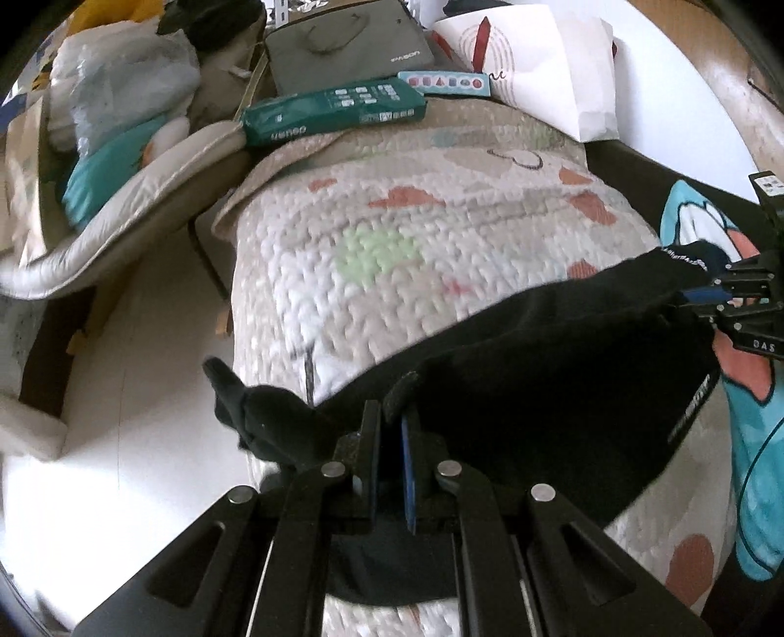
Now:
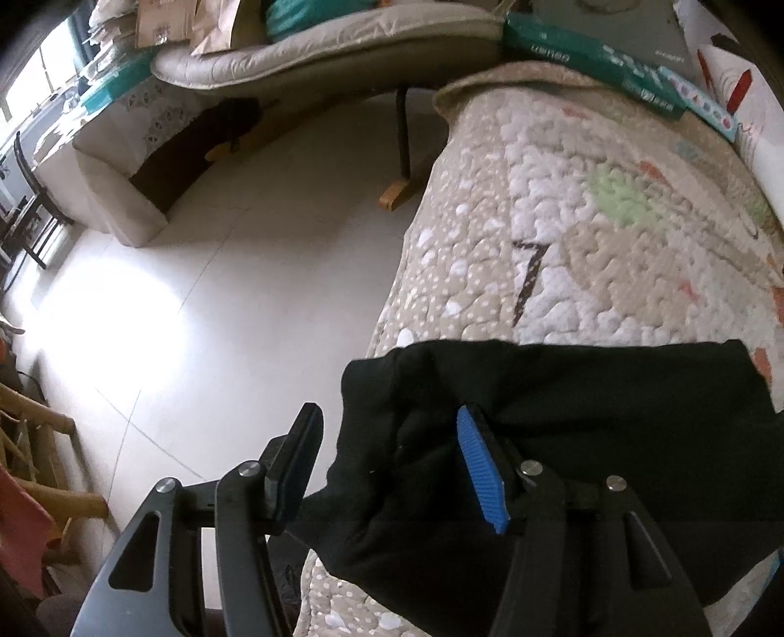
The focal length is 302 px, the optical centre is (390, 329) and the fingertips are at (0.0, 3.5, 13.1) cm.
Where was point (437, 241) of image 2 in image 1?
[249, 378]
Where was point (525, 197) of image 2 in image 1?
[289, 310]
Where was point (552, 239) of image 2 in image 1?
[315, 336]
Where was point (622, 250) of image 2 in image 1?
[373, 305]
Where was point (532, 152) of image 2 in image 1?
[286, 260]
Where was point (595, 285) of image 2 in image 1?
[356, 351]
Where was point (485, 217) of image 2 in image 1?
[269, 343]
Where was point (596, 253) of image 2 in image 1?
[352, 324]
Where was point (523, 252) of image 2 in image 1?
[298, 360]
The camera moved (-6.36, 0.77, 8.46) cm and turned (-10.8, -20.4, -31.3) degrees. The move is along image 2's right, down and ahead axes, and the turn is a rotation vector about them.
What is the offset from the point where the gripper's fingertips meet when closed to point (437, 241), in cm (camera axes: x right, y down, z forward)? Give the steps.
Match in image 1: (249, 378)
Lens distortion: too large to triangulate
Estimated depth ≈ 21.3 cm
Right of the camera ≈ 3.5 cm
Down from the camera ≈ -6.5 cm
From the fingertips = (right, down, depth) - fingertips = (3.5, -6.5, 21.3) - (0.0, 3.5, 13.1) = (3.5, -10.0, 8.2) cm
Between the fingers? no
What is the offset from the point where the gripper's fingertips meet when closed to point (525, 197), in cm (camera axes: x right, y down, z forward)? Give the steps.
Match in image 1: (289, 310)
Lens distortion: too large to triangulate
Estimated depth ≈ 19.3 cm
Right of the camera ≈ 10.0 cm
Down from the camera ≈ -9.8 cm
From the fingertips = (right, down, depth) - fingertips = (10.0, -9.8, 19.3) - (0.0, 3.5, 13.1) = (10.0, -13.3, 6.2) cm
Between the fingers? no
